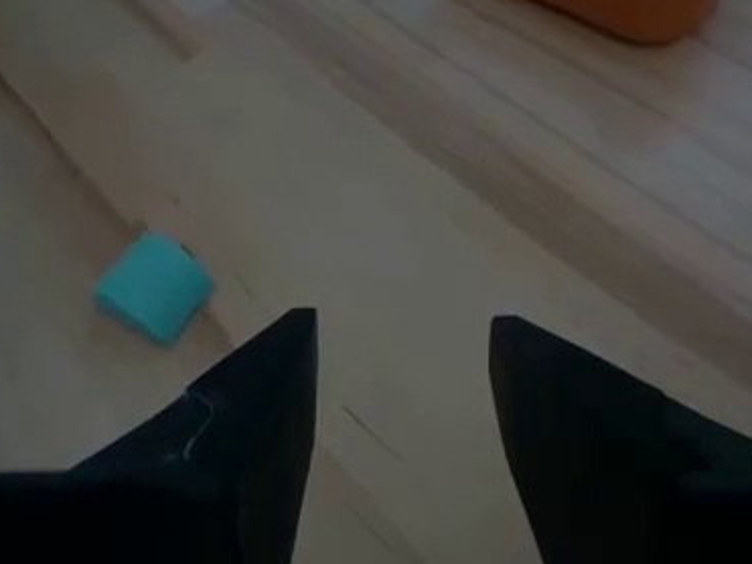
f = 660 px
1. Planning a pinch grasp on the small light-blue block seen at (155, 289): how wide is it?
0.034 meters
